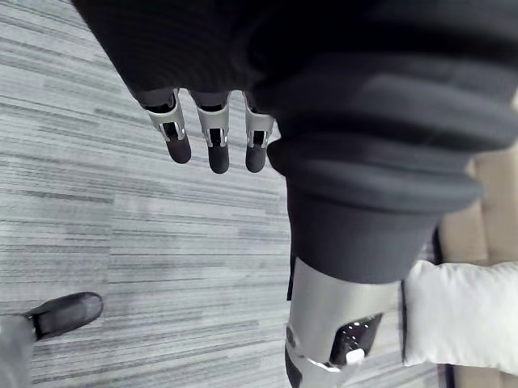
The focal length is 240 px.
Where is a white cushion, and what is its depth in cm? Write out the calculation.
Position in the image: (461, 305)
Opposite edges: (460, 364), (462, 263)
Apparent size = √((462 − 460)² + (364 − 263)²) = 101 px
True size ≈ 39.5 cm
Distance = focal length × true size / apparent size = 240 × 39.5 / 101 = 93.9 cm
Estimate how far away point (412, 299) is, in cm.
103.8
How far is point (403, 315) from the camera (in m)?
1.019
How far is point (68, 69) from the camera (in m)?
0.548
